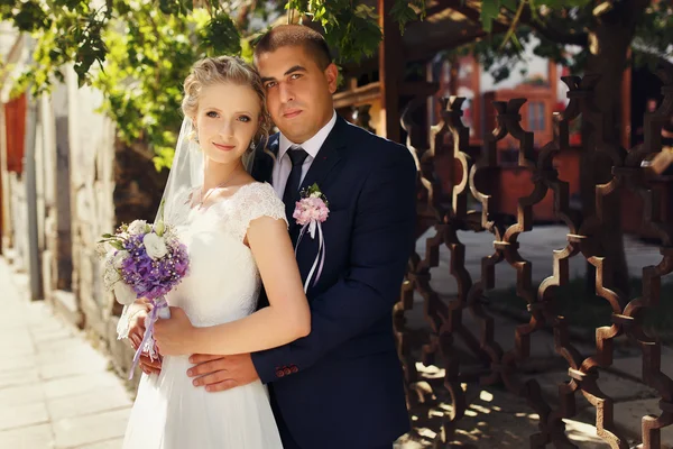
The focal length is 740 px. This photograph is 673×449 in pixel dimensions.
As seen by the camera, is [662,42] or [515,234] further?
[662,42]

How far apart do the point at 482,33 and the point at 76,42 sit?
3.37 m

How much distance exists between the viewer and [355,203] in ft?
7.49

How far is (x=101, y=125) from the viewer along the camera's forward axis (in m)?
6.46

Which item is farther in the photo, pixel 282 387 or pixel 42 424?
pixel 42 424

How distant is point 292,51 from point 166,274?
0.81 meters

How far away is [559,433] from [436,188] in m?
1.26

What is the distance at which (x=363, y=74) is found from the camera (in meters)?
4.84

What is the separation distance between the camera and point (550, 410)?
10.1 feet

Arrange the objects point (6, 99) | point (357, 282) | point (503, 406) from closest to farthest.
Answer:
1. point (357, 282)
2. point (503, 406)
3. point (6, 99)

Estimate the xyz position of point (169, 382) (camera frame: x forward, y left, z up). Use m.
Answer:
(2.34, 0.53, -0.50)

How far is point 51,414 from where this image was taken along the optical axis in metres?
5.17

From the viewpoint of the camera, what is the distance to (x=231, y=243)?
222 centimetres

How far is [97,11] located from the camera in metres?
3.53

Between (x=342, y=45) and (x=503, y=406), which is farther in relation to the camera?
(x=503, y=406)

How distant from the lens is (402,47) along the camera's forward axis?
3.89 metres

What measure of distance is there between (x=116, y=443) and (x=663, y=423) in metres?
3.25

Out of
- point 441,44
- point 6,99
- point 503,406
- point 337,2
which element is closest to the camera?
point 337,2

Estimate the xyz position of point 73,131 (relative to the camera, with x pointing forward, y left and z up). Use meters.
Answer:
(7.83, 2.80, 0.98)

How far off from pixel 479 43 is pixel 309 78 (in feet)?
23.8

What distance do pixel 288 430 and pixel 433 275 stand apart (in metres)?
6.75

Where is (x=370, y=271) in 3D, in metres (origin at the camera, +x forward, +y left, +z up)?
(2.22, -0.10, -0.14)

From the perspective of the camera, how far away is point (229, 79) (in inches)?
88.7
